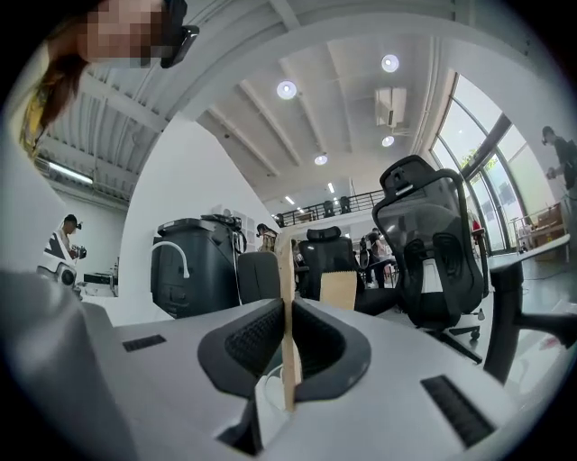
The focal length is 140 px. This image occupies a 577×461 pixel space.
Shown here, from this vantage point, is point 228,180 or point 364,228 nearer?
point 228,180

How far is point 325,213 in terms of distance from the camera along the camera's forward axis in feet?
17.457

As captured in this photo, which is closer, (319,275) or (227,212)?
(319,275)

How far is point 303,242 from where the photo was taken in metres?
1.308

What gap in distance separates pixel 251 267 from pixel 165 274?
2.024ft

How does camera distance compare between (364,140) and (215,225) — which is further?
(364,140)

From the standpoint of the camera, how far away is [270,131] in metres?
4.542

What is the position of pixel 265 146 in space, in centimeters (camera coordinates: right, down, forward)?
(-101.3, -352.9, 505.5)

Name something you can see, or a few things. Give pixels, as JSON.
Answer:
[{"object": "held sleeve", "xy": [287, 305]}]

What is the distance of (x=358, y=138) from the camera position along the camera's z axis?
4.456m

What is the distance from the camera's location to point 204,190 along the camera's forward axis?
6.638ft

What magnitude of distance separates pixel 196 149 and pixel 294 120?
398.0 cm

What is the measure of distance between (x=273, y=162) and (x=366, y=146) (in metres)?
4.138

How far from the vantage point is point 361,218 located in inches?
190.17

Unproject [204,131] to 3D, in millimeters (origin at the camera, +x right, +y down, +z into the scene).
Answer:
(-1739, -2022, 2123)

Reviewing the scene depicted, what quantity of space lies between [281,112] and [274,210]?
13.113ft

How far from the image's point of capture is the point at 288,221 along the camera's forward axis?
5699 millimetres

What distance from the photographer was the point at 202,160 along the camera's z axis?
2.037m
